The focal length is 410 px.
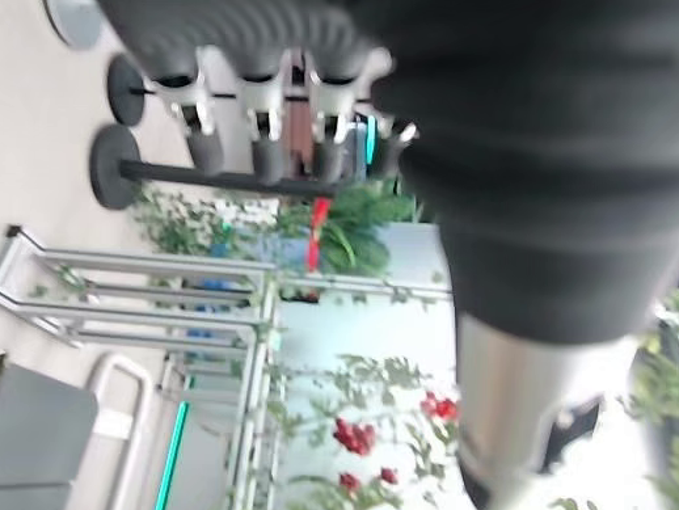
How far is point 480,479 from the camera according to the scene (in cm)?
11.4

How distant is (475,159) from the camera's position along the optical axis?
0.071 metres

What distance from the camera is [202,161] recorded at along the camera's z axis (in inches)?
6.87

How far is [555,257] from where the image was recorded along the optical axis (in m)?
0.072

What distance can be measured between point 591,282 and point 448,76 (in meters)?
0.041

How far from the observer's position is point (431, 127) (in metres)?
0.073

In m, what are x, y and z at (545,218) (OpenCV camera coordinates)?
(0.031, -0.005, 0.066)

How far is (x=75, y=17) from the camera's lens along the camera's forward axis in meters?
1.262

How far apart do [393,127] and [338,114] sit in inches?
0.84

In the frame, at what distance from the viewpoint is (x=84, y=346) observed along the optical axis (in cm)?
142.2

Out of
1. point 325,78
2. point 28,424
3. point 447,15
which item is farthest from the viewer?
point 28,424

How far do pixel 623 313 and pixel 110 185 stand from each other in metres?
1.776

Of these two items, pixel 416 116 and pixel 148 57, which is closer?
pixel 416 116

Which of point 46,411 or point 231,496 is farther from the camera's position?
point 231,496

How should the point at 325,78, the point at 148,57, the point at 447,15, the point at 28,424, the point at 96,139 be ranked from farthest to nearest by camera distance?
the point at 96,139
the point at 28,424
the point at 325,78
the point at 148,57
the point at 447,15

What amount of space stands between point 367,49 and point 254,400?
2.949 ft

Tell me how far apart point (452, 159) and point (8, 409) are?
0.611 metres

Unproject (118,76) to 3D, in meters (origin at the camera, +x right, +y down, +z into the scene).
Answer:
(-0.816, -0.652, 1.571)

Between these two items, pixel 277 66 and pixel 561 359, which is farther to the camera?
pixel 277 66

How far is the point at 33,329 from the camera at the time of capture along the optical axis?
1.165 m

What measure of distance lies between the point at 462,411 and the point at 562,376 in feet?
0.111

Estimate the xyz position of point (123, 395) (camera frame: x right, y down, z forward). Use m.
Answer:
(-0.923, 0.603, 1.704)

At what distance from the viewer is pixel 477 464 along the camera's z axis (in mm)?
112
